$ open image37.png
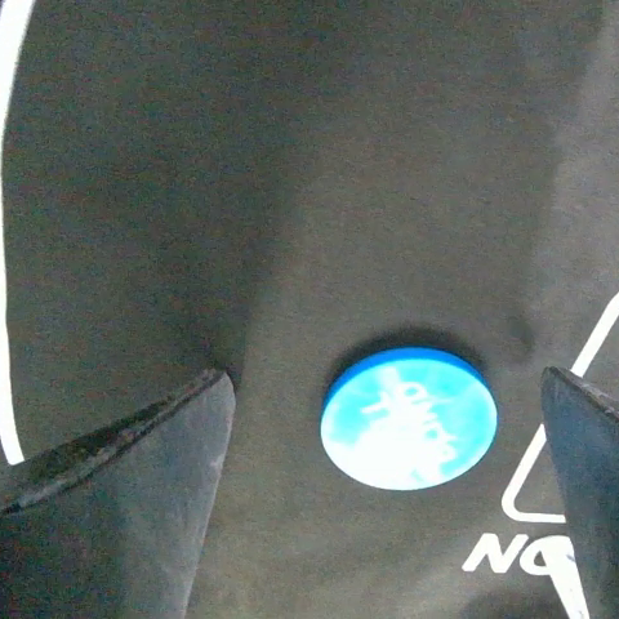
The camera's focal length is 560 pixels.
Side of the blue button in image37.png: right.
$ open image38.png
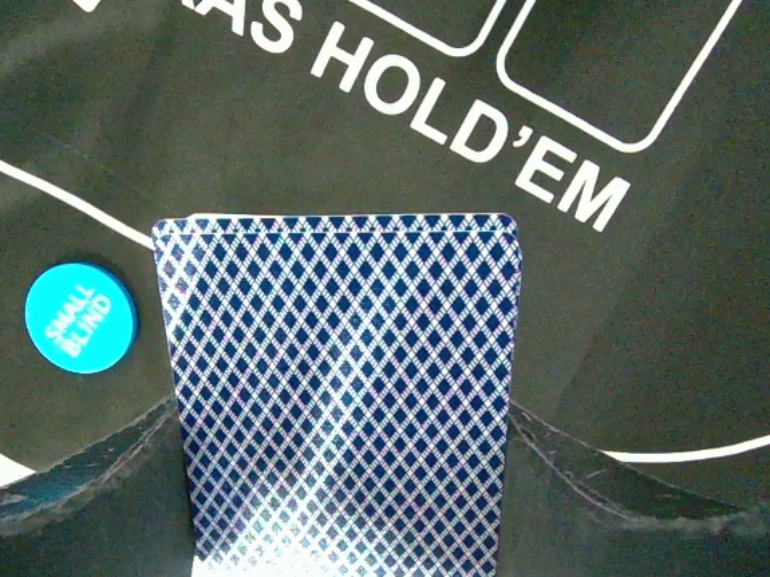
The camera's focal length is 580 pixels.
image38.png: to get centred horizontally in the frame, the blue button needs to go right.
